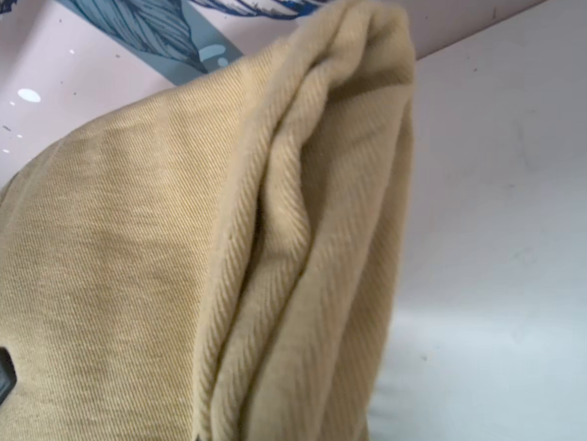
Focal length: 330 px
Point (297,8) is at a depth of 27.9 centimetres.
Comparing point (169,353) with point (416,371), the nearer to the camera is point (169,353).
Measured in 3D, the distance from point (130,257) to point (165,96) is 6.9 centimetres.
The camera's distance to point (159,390) comes out to 10.9 centimetres.
